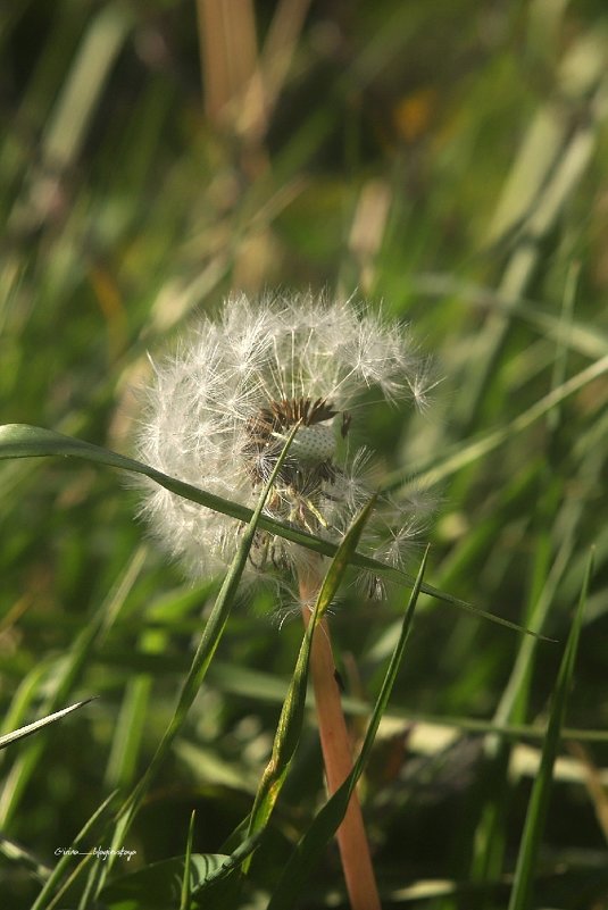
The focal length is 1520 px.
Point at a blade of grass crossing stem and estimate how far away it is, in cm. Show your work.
Pixel: (200, 656)
Opposite edges: (108, 867), (296, 424)
Apparent size = sqrt((296 - 108)**2 + (867 - 424)**2) = 481 px
Real size ~ 6.7 cm
Depth = focal length * real size / apparent size = 1520 * 6.7 / 481 = 21.2 cm
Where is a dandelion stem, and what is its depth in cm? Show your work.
Pixel: (336, 757)
Opposite edges: (306, 573), (364, 907)
Apparent size = sqrt((364 - 306)**2 + (907 - 573)**2) = 339 px
Real size ~ 4.9 cm
Depth = focal length * real size / apparent size = 1520 * 4.9 / 339 = 22.0 cm
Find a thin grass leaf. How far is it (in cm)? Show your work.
Pixel: (342, 796)
Opposite edges: (284, 909), (427, 551)
Apparent size = sqrt((427 - 284)**2 + (909 - 551)**2) = 386 px
Real size ~ 5.4 cm
Depth = focal length * real size / apparent size = 1520 * 5.4 / 386 = 21.3 cm
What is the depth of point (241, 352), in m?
0.238
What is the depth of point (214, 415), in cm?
23.3
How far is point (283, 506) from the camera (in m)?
0.221
